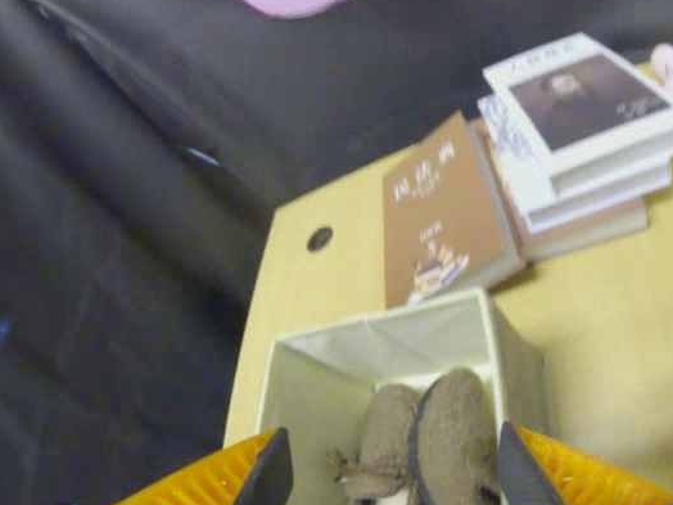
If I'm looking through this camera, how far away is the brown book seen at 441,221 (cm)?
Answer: Roughly 46.6 cm from the viewpoint.
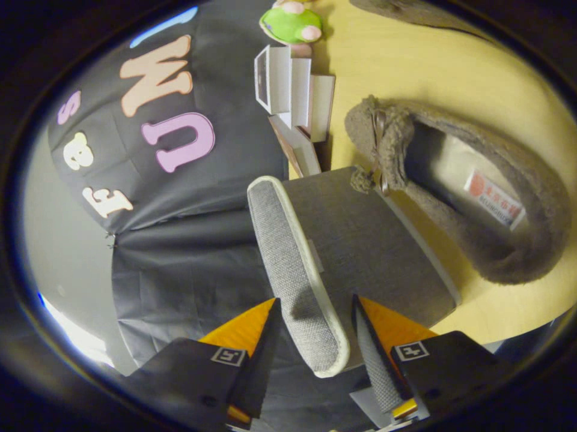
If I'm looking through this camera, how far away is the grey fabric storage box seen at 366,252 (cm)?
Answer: Roughly 18.7 cm from the viewpoint.
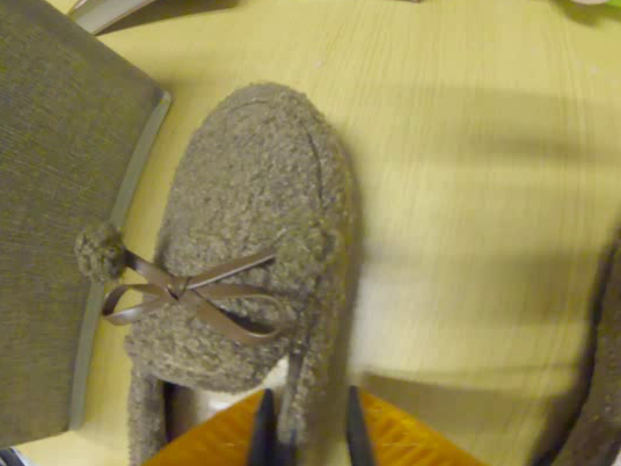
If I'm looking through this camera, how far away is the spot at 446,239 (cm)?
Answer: Roughly 17.3 cm from the viewpoint.
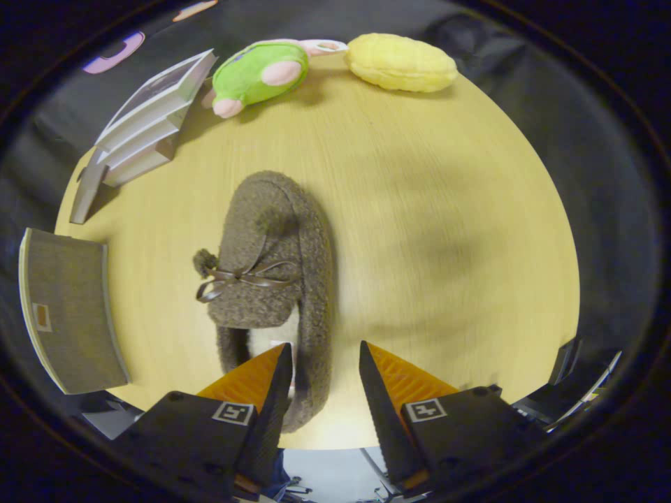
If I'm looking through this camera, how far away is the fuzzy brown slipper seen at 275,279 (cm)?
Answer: Roughly 13.8 cm from the viewpoint.
